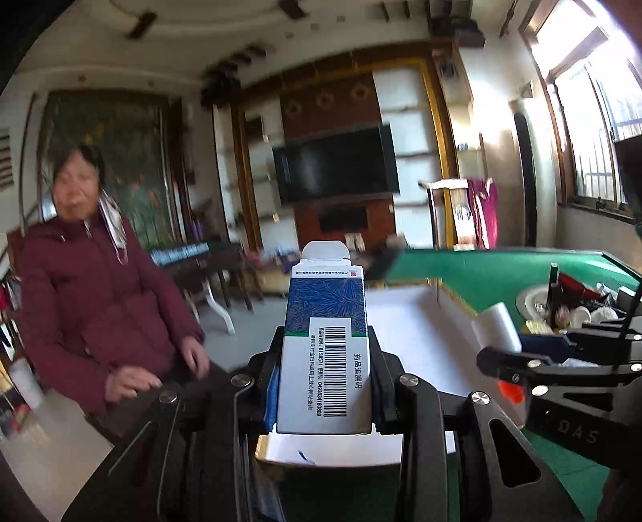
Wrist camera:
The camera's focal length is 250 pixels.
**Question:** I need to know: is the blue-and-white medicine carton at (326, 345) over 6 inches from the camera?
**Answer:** No.

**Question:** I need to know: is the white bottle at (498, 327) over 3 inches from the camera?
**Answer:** Yes.

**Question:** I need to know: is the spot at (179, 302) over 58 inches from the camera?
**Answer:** No.

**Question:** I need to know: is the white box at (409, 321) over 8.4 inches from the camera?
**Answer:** Yes.

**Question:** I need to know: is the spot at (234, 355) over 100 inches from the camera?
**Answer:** No.

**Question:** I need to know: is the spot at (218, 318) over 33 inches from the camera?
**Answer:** Yes.

